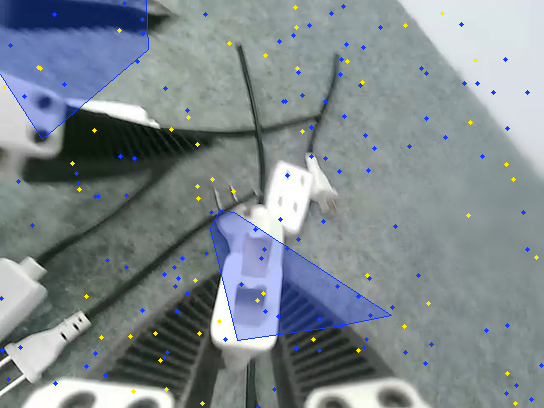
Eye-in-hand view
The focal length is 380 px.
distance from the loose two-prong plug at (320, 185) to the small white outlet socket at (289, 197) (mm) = 31
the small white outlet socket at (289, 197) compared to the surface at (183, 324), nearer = surface at (183, 324)
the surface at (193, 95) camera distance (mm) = 301
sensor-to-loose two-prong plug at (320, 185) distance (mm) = 296
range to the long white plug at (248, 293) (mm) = 104
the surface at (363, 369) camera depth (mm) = 82
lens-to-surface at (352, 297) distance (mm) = 285
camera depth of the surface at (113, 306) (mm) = 235
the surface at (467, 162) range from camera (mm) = 368
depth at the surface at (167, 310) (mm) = 101
